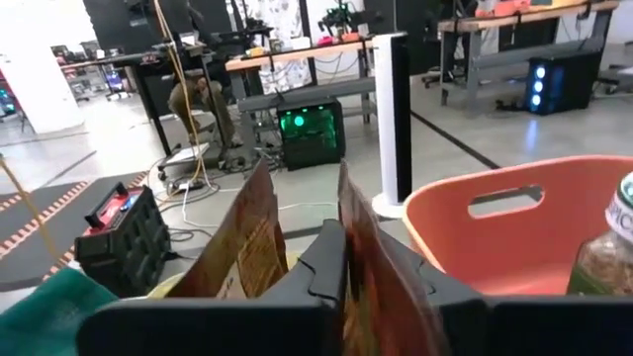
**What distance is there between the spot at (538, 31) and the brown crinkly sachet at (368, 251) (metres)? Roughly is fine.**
about 3.9 m

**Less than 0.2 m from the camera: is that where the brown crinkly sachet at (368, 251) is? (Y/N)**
Y

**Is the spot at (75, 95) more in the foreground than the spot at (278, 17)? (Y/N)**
N

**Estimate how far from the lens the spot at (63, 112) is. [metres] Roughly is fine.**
about 4.9 m

